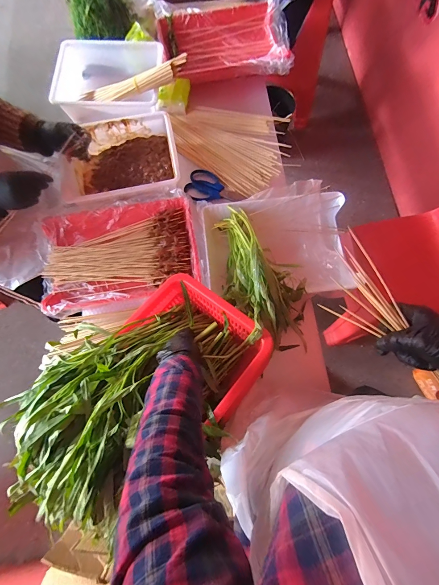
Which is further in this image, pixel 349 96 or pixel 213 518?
pixel 349 96

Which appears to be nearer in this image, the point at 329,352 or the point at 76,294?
the point at 76,294

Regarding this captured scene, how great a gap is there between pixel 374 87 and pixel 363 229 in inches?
35.71

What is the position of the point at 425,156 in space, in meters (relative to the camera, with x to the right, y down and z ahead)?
(0.839, -0.554, 1.192)

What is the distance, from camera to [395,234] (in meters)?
1.012

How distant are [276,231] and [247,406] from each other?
44.9 centimetres

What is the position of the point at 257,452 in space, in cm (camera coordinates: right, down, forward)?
(5.9, 24.8, 45.3)

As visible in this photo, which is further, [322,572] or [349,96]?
[349,96]

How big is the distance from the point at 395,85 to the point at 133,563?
1806mm

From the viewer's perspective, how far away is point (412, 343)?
1.099 ft

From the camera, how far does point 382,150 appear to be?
1.468 metres

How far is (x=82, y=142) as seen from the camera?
71.1cm

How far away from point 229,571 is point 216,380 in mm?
400

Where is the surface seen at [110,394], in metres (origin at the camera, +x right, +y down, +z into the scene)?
(-0.188, 0.177, 0.506)

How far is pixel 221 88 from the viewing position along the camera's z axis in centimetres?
96.3

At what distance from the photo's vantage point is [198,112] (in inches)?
35.91

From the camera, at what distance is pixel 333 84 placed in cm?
160.5

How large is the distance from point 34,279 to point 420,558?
0.958 metres

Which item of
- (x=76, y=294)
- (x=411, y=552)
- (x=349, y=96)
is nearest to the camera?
(x=411, y=552)

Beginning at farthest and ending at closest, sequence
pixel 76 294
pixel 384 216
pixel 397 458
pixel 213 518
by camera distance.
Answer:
pixel 384 216, pixel 76 294, pixel 213 518, pixel 397 458

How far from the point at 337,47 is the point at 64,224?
6.503ft

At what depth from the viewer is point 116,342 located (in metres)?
0.580

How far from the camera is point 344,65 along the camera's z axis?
1.764 m
